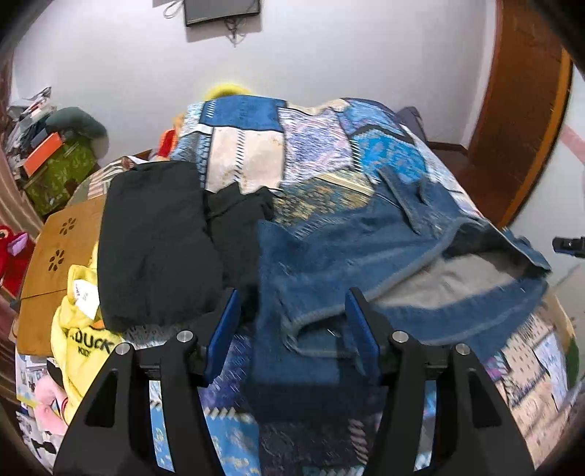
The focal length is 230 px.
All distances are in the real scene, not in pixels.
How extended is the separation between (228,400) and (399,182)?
0.35 meters

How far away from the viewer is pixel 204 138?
1.386 ft

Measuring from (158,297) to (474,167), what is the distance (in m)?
2.38

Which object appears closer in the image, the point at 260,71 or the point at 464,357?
the point at 464,357

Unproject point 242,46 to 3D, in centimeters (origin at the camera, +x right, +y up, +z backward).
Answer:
(-27.5, 102.8, -87.2)

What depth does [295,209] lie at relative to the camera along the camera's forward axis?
33.7 centimetres

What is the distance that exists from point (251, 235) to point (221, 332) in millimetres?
187

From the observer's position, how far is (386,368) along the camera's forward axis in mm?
62

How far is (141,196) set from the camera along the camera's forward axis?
251 mm

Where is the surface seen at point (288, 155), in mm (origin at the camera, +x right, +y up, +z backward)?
(-10, 184, -493)

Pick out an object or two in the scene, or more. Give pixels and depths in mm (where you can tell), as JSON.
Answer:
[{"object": "yellow garment", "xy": [84, 330]}, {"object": "black garment", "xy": [154, 242], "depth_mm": 208}, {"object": "denim jacket", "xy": [366, 249]}, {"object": "patchwork quilt", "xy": [249, 154], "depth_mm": 453}]

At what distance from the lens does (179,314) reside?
0.623 ft

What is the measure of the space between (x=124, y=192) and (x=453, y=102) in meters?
2.17

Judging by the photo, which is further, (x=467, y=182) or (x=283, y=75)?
(x=467, y=182)

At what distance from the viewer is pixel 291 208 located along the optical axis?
342mm

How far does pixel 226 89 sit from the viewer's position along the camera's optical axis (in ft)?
3.43

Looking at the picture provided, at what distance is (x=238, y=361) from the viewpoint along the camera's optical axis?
22.8 centimetres

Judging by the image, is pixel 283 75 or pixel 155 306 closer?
pixel 155 306
